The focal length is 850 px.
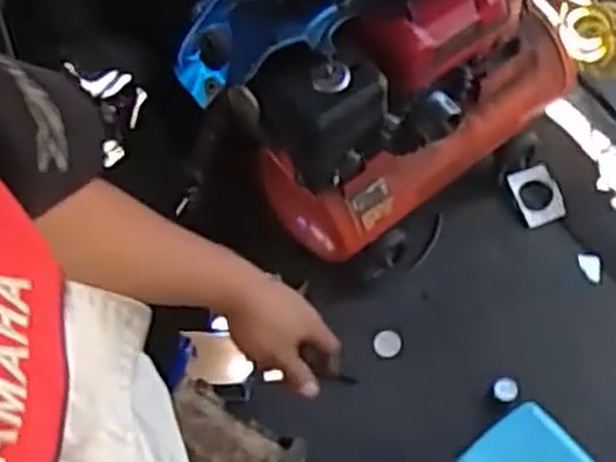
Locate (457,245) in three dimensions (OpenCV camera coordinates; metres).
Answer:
(0.303, 0.029, 1.715)

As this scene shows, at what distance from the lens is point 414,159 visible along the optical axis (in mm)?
1551

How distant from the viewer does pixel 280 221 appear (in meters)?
1.624

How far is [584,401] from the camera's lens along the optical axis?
1624 millimetres

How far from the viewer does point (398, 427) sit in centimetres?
162.7

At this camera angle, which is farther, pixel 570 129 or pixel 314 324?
pixel 570 129

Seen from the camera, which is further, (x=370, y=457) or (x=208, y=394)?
(x=370, y=457)

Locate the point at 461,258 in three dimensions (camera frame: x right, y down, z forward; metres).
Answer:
(0.309, 0.055, 1.709)

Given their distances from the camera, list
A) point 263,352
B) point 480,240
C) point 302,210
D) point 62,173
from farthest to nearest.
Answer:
point 480,240 > point 302,210 > point 263,352 > point 62,173

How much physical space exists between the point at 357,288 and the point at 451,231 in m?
0.225

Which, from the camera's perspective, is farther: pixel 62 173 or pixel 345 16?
pixel 345 16

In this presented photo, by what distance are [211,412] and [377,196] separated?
0.462 meters

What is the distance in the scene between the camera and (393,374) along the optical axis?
5.483 ft

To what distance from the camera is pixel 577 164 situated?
1818 mm

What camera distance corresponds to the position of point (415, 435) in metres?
1.621

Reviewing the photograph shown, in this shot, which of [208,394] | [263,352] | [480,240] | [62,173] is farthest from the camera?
[480,240]

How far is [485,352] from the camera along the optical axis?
1.666 m

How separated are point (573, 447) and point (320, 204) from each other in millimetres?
592

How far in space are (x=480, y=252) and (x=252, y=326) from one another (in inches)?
42.88

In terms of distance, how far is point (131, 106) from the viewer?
4.742 ft

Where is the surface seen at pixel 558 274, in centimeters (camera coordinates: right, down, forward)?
(51.5, 8.9, 173.8)

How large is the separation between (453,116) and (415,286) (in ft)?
1.763

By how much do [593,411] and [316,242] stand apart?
622mm
